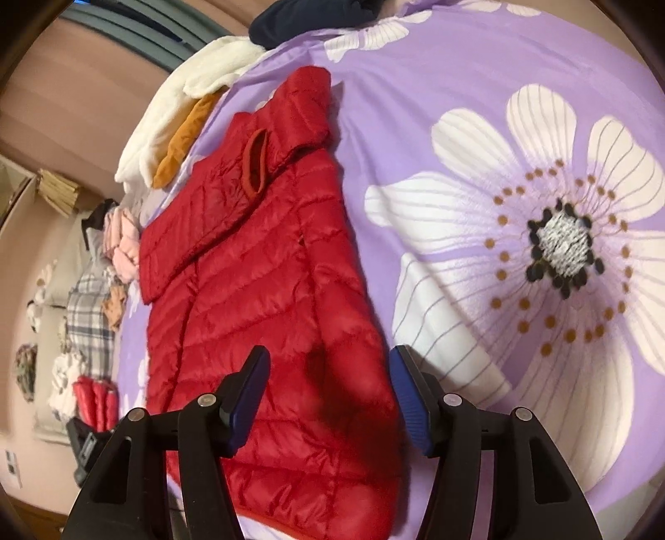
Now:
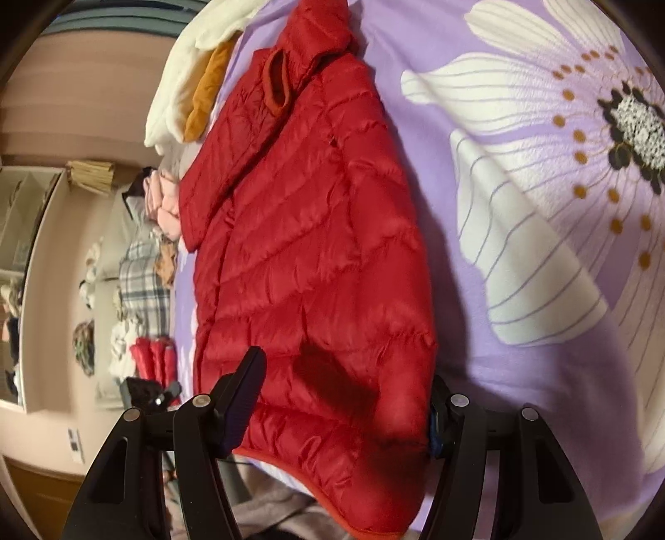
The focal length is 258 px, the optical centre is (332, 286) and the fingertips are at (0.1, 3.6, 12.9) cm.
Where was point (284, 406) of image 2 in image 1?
[249, 463]
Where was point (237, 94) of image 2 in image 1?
[216, 165]
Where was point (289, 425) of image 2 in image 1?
[256, 478]
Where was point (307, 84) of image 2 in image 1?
[282, 172]
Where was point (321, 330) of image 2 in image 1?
[287, 400]
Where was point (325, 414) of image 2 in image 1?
[292, 467]
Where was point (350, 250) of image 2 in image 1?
[314, 340]
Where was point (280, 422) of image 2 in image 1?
[247, 476]
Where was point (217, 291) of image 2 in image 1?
[180, 354]
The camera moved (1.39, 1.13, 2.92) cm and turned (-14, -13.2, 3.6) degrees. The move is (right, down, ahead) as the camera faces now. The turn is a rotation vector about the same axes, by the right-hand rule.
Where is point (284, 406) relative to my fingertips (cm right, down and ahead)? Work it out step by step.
In image 1: (249, 463)
Lens distortion: too large to triangulate
Depth by eye ≈ 13.1 cm
Right of the camera ≈ -2.7 cm
Down from the camera ≈ 6.7 cm
Offset = (right, down, depth) - fingertips = (-2.7, 6.7, 13.1) - (0.1, 3.6, 12.9) = (-2.8, 3.1, 0.2) cm
Would the fingertips close on that exact spot? no
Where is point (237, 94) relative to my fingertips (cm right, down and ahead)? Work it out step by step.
In image 1: (216, 165)
Lens distortion: too large to triangulate
Depth by eye ≈ 19.8 cm
Right of the camera ≈ -9.8 cm
Down from the camera ≈ -19.7 cm
Offset = (right, down, depth) - fingertips = (-9.8, -19.7, 19.8) - (0.1, 3.6, 12.9) = (-9.9, -23.3, 6.9) cm
Would the fingertips close on that exact spot? no
